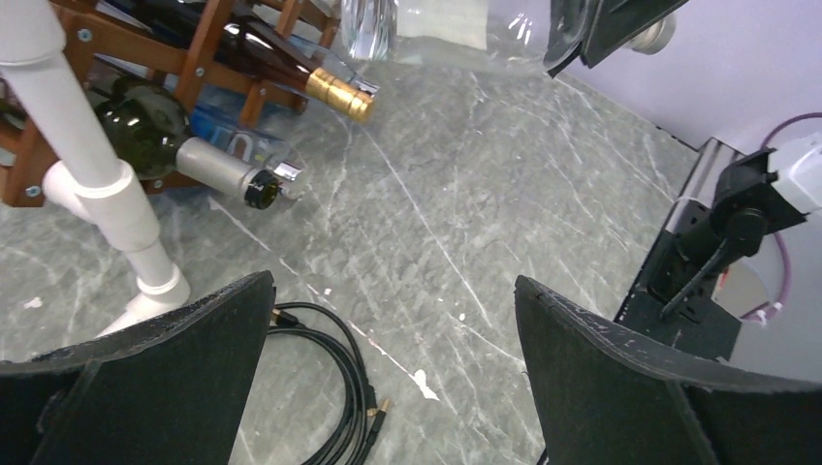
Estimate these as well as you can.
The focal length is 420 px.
I need to center on the wine rack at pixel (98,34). Shift left or right? Answer in JSON.
Answer:
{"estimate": "left"}
is the gold cap left of the jaws
Answer in JSON.
Answer:
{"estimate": true}
How far to the left or right of where the gripper is pointing is the white pipe at pixel (92,184)? (Unit: mm) Answer in JSON. Use signs: + is right.
Answer:
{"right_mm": -183}
How far does the arm still need to advance before the fingertips are even with the gold cap? (Unit: mm) Answer in JSON.
Answer:
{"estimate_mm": 274}
Would the wine rack remain out ahead of the end effector after it moves 290 millimetres forward? Answer in JSON.
Answer:
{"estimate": false}
After going 200 millimetres forward, am I still short of the white pipe at pixel (92,184)? Answer in JSON.
Answer:
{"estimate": false}
